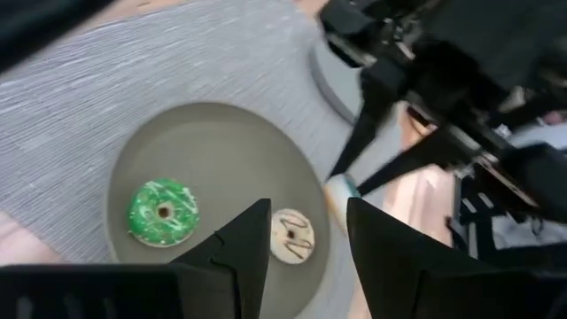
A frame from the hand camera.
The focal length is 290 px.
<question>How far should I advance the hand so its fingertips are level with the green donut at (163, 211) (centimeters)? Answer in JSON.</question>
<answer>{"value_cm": 8.1}</answer>
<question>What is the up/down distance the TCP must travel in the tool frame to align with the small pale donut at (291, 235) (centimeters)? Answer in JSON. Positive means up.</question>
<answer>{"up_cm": -9.5}</answer>
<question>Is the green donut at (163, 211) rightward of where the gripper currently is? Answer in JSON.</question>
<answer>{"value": false}</answer>
